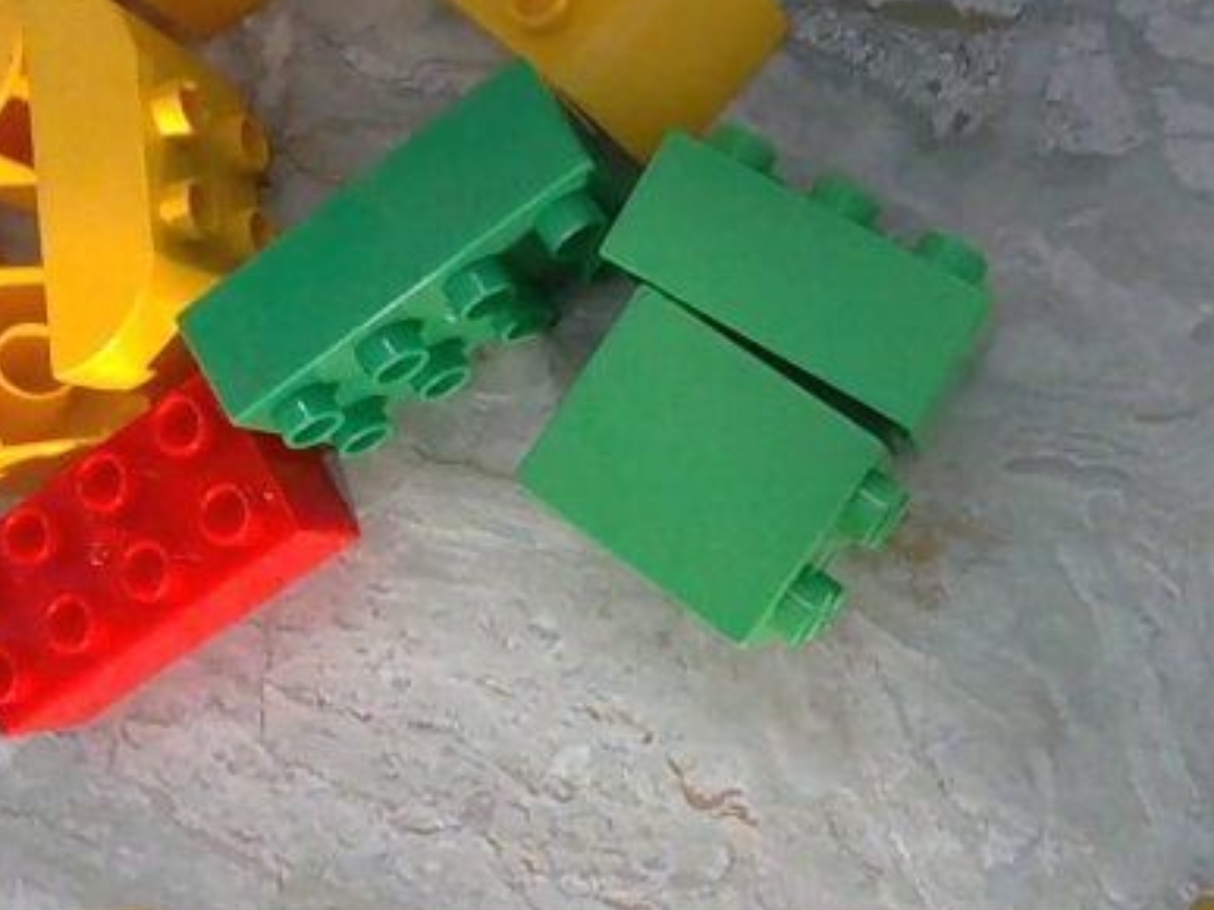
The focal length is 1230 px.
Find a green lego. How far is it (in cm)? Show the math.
Location: (701, 462)
Endpoints: (576, 384), (831, 556)
Apparent span = √((831 - 576)² + (556 - 384)²) = 308 px
Actual span ≈ 4.0 cm
Distance = focal length · actual span / apparent span = 1230 · 4.0 / 308 = 16.0 cm
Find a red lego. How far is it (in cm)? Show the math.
Location: (164, 535)
Endpoints: (72, 464), (195, 646)
Apparent span = √((195 - 72)² + (646 - 464)²) = 220 px
Actual span ≈ 3.5 cm
Distance = focal length · actual span / apparent span = 1230 · 3.5 / 220 = 19.6 cm
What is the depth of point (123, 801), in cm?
21.1
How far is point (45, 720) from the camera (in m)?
0.198
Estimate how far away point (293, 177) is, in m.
0.210
